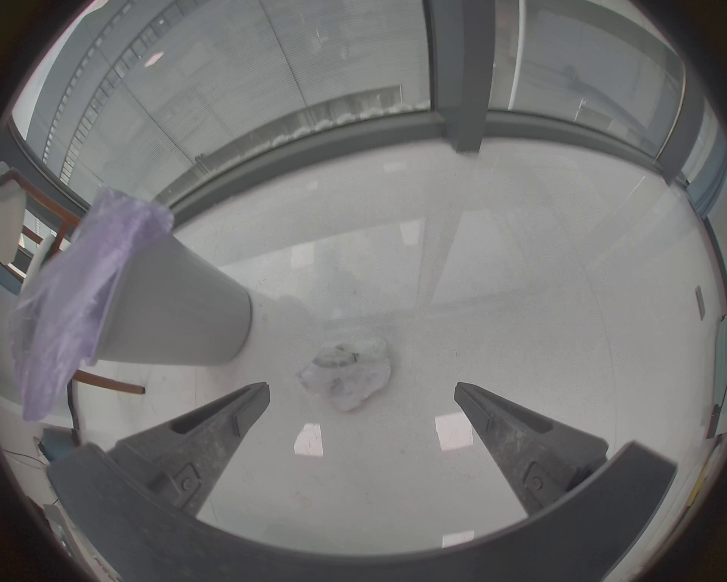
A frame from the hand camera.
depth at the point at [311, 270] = 34.8 cm.
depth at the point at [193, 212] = 50.6 cm.
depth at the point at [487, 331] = 24.4 cm.
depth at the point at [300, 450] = 23.9 cm.
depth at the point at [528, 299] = 24.3 cm.
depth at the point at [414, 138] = 40.7 cm.
